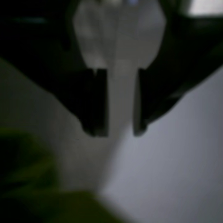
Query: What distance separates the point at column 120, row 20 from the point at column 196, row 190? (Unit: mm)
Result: 243 mm
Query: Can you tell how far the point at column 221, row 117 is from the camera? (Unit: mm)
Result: 262 mm
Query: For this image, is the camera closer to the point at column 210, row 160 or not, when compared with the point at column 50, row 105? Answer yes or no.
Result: No
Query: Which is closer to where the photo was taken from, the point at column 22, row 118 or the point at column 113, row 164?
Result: The point at column 22, row 118
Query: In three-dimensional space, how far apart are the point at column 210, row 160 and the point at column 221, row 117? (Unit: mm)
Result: 75 mm
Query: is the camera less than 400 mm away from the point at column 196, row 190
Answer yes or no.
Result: Yes
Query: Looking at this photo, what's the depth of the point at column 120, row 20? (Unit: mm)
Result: 181 mm
